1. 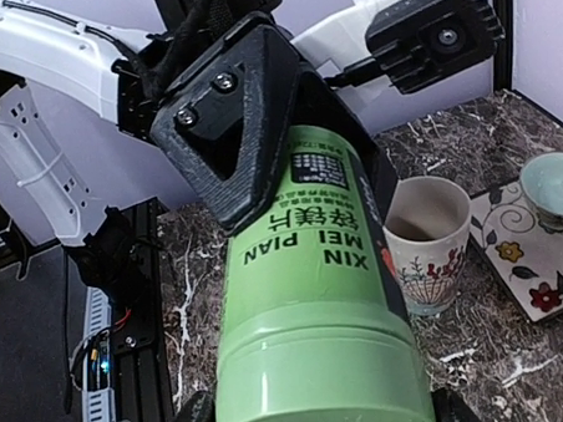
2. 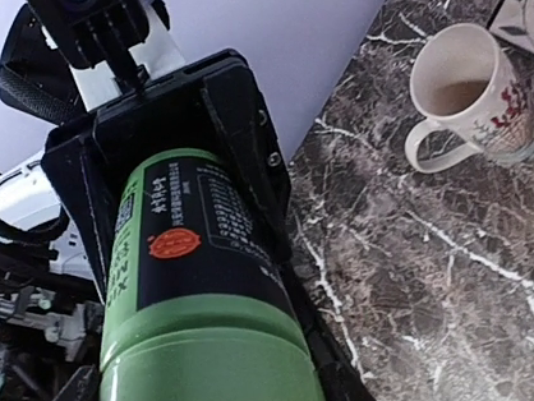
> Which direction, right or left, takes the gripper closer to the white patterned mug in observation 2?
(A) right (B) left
(A) right
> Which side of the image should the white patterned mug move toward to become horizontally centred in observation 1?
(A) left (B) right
(A) left
